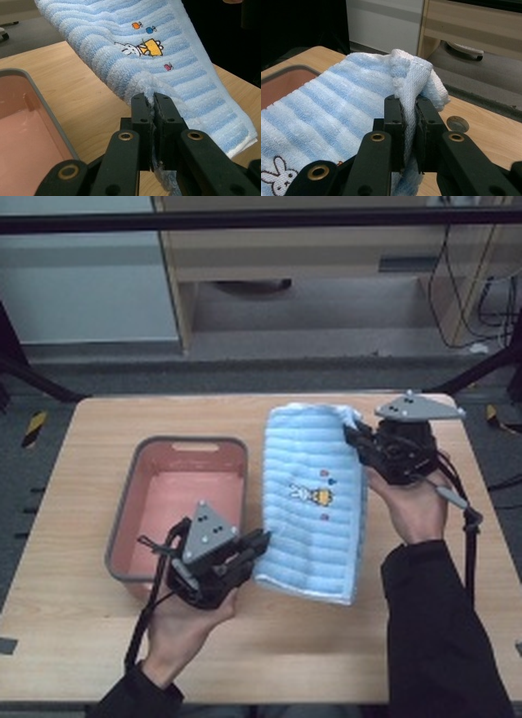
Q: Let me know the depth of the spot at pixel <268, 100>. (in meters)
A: Approximately 0.375 meters.
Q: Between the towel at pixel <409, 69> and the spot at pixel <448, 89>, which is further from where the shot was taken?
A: The spot at pixel <448, 89> is farther.
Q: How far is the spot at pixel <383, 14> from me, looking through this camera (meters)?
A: Its depth is about 1.435 meters.
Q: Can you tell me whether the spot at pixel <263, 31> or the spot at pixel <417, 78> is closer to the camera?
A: Pretty sure it's the spot at pixel <417, 78>.
